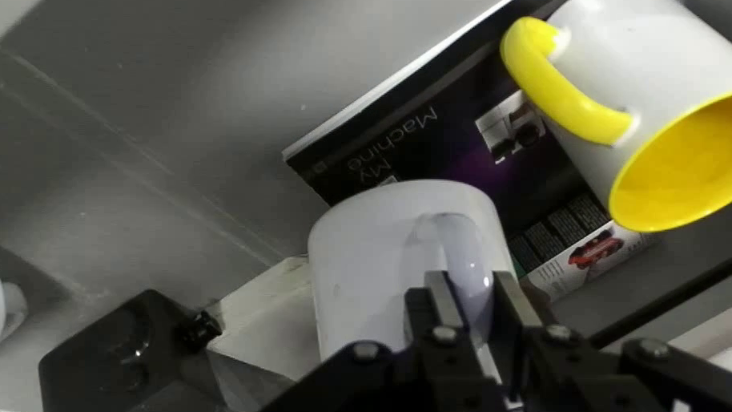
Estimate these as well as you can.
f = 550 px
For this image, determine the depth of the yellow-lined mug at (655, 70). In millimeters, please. roughly 230 millimetres
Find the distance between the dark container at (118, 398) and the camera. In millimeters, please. roughly 284 millimetres
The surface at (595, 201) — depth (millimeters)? roughly 391 millimetres
